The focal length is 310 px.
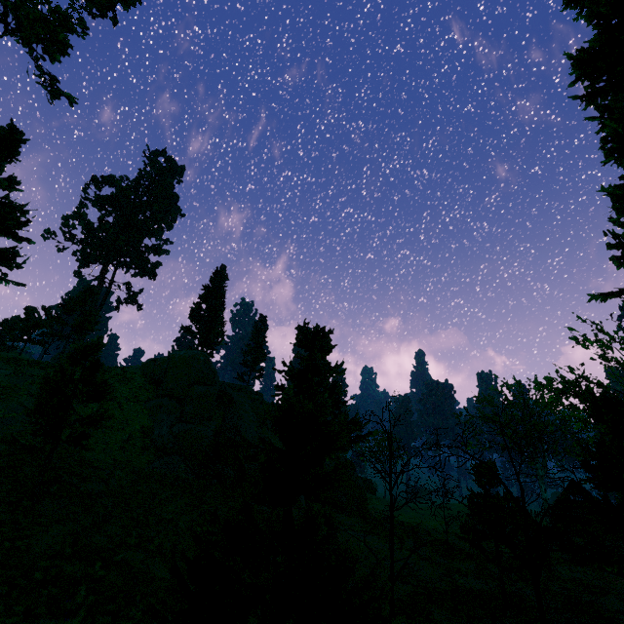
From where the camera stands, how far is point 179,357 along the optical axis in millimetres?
29188

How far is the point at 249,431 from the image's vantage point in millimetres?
27812

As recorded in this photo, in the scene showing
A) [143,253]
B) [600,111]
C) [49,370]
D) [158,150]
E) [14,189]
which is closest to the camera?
[600,111]

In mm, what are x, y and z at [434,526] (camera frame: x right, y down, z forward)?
(12881, 22529, 32844)

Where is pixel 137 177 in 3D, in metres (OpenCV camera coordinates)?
(-29.67, -22.85, 53.19)

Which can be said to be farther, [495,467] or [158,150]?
[158,150]

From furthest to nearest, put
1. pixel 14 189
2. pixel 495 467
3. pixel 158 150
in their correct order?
1. pixel 158 150
2. pixel 14 189
3. pixel 495 467

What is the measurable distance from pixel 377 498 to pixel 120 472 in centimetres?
3913

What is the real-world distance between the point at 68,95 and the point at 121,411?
950 inches

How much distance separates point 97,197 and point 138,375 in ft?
108

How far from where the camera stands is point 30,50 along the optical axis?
21.7m

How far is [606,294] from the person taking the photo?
882cm

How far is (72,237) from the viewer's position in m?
42.0

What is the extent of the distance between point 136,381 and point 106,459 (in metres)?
8.48

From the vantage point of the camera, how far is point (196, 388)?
27.7 m

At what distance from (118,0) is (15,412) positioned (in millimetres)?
36095

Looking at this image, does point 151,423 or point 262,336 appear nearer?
point 151,423

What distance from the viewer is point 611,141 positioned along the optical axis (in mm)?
9117

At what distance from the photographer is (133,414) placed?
24.7m

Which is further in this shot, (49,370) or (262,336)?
(262,336)

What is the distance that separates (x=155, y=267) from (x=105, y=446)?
34.5 metres

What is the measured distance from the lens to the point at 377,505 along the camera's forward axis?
1613 inches

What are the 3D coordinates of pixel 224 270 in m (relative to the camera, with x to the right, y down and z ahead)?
(-12.42, -5.90, 44.41)
